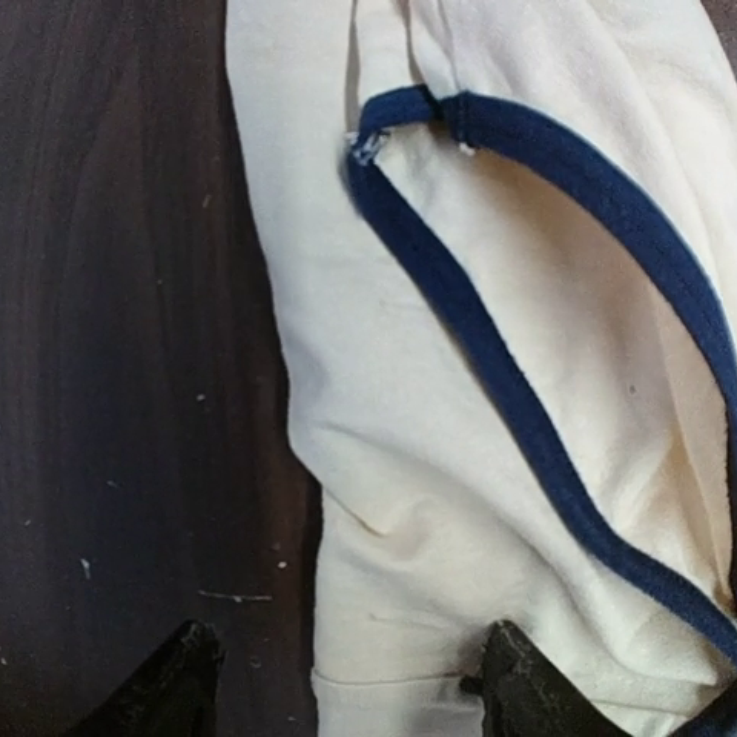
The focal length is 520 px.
In the image from the wrist camera, what shift lines the gripper up on the cloth @ [447, 541] in cm? -> right by 1.8 centimetres, up by 2.2 centimetres
How far does the hand need to go straight ahead to be even with the cloth @ [447, 541] in cm? -> 0.9 centimetres
